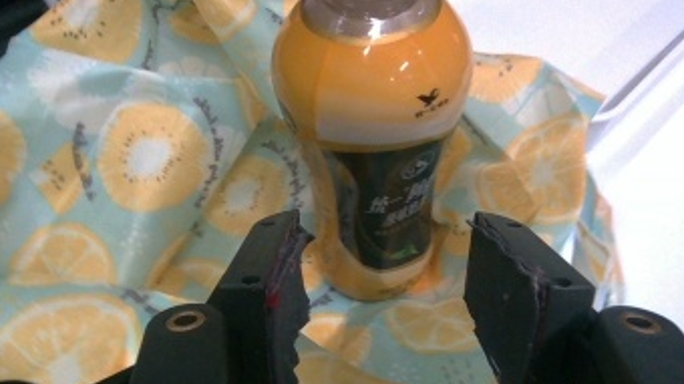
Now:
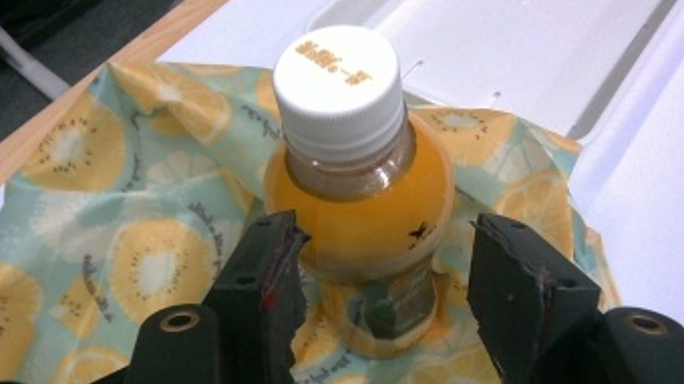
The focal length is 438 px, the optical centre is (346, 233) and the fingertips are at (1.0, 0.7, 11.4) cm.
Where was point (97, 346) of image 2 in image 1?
[73, 223]
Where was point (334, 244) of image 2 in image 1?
[338, 96]
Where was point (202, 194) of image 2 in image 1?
[210, 92]
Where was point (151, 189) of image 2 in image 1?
[159, 75]
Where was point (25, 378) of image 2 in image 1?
out of view
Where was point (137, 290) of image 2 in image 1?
[125, 171]
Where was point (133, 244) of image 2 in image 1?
[130, 124]
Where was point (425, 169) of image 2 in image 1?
[448, 30]
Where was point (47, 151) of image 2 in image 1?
[60, 13]
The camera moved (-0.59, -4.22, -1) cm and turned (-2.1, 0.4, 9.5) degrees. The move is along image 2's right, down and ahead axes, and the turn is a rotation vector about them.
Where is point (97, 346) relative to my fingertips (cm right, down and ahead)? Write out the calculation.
In image 1: (73, 223)
Lens distortion: small
With the camera's turn undone = (73, 223) rotated by (2.1, -0.4, -9.5) degrees = (70, 253)
Shift in y = 253 − 346 = -93 px
Pixels from centre = 253 − 233 = 20 px
Depth = (focal length × move down − pixels from centre × move ahead) / shift = (438 × (-4.22) − 20 × (-1)) / (-93) = (-1848.36 − (-20)) / (-93) = -1828.36 / (-93) = 19.7 cm
Right of the camera = (x − centre x) × depth / focal length = (97 − 346) × 19.7 / 438 = -11.2 cm
Down from the camera = (y − centre y) × depth / focal length = (346 − 233) × 19.7 / 438 = 5.1 cm
From the fingertips = (right, down, depth) − fingertips = (-11.2, 5.1, 19.7) − (1.0, 0.7, 11.4) = (-12.2, 4.4, 8.3) cm
Between the fingers? no
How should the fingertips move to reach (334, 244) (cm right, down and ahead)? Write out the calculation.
In image 1: (338, 96)
Lens distortion: small
With the camera's turn undone = (338, 96) rotated by (2.1, -0.4, -9.5) degrees = (311, 82)
Shift in y = 82 − 244 = -162 px
Pixels from centre = 82 − 233 = -151 px
Depth = (focal length × move down − pixels from centre × move ahead) / shift = (438 × (-4.22) − (-151) × (-1)) / (-162) = (-1848.36 − 151) / (-162) = -1999.36 / (-162) = 12.3 cm
Right of the camera = (x − centre x) × depth / focal length = (334 − 346) × 12.3 / 438 = -0.3 cm
Down from the camera = (y − centre y) × depth / focal length = (244 − 233) × 12.3 / 438 = 0.3 cm
From the fingertips = (right, down, depth) − fingertips = (-0.3, 0.3, 12.3) − (1.0, 0.7, 11.4) = (-1.3, -0.4, 0.9) cm
Between the fingers? maybe
